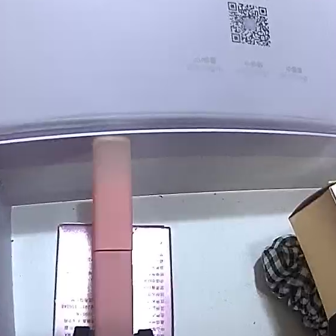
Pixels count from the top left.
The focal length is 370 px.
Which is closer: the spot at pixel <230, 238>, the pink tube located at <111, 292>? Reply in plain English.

The closer one is the pink tube located at <111, 292>.

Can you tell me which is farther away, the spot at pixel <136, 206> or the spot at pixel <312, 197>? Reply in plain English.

The farther one is the spot at pixel <136, 206>.

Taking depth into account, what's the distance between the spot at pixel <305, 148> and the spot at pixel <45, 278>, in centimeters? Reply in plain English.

About 13.4 cm, straight-line.

